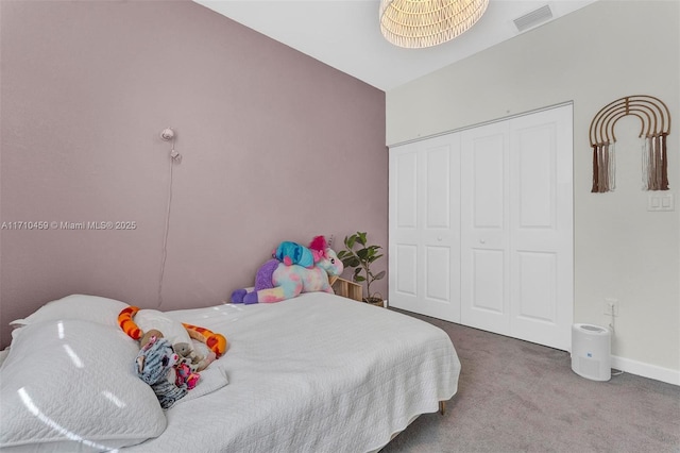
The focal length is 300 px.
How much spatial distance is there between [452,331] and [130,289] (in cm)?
267

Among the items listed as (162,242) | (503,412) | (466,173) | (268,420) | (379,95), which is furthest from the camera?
(379,95)

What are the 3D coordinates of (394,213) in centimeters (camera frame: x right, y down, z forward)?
(66, -16, 369)

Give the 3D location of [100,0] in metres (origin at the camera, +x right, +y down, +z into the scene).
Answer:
(-1.47, -1.39, 1.87)

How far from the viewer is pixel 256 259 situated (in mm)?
2566

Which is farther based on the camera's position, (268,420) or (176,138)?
(176,138)

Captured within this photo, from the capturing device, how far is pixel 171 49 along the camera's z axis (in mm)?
2139

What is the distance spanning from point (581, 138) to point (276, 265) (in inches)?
100

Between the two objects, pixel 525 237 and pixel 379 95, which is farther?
pixel 379 95

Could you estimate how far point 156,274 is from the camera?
6.82 ft

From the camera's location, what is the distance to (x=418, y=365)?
1.44 metres

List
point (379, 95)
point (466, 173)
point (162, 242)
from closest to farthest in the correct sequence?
point (162, 242), point (466, 173), point (379, 95)

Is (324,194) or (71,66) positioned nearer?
(71,66)

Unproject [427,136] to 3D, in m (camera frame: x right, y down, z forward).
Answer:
(0.95, -0.97, 3.30)

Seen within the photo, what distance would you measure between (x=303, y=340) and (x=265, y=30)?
2493 millimetres

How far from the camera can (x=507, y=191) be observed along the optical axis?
107 inches

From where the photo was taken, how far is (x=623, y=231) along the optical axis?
2123 millimetres

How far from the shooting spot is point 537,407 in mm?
1696

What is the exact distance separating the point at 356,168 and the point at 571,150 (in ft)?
6.26

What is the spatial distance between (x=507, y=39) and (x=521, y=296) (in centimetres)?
225

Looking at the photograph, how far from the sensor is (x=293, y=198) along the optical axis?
111 inches

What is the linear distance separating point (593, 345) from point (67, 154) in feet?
11.3

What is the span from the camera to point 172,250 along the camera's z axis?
2.14m
